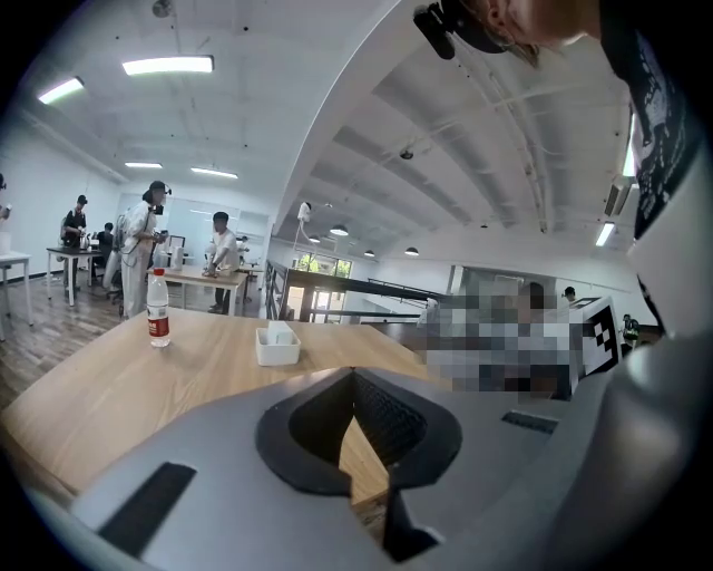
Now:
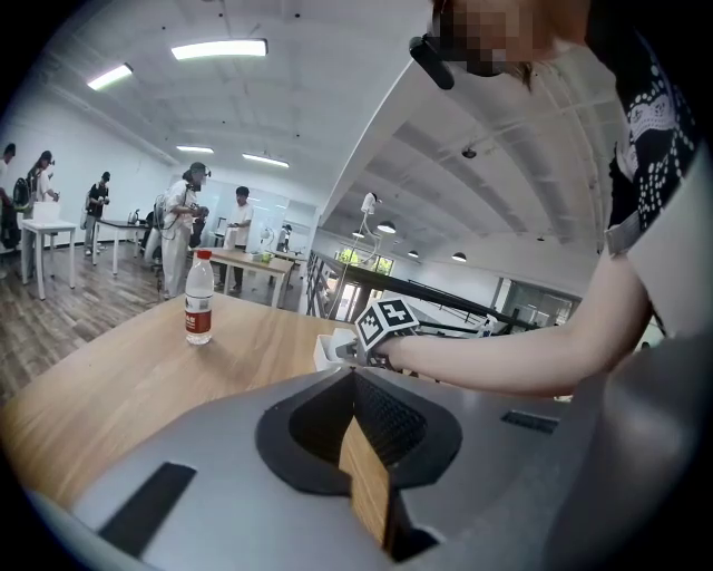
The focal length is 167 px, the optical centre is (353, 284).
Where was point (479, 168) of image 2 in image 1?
[421, 167]
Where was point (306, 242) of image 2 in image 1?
[261, 252]
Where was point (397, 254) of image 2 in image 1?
[354, 256]
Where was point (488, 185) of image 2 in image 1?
[431, 182]
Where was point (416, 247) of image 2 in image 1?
[371, 246]
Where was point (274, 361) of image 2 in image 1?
[222, 354]
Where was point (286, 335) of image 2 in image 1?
[234, 334]
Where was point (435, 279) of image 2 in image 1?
[392, 275]
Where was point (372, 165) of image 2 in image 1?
[318, 171]
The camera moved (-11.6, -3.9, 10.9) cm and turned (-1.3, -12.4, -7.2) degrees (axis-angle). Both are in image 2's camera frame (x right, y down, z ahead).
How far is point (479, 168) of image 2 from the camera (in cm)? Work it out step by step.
Match in image 1: (421, 167)
Lens distortion: too large to triangulate
Depth ~ 243.7 cm
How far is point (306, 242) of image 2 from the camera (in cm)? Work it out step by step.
Match in image 1: (261, 252)
Lens distortion: small
Corrected for the turn = (261, 252) rotated by (1.3, 12.4, 7.2) degrees = (308, 243)
Parallax in x = 308 - 306 = 2 px, too small to triangulate
Depth ~ 472.5 cm
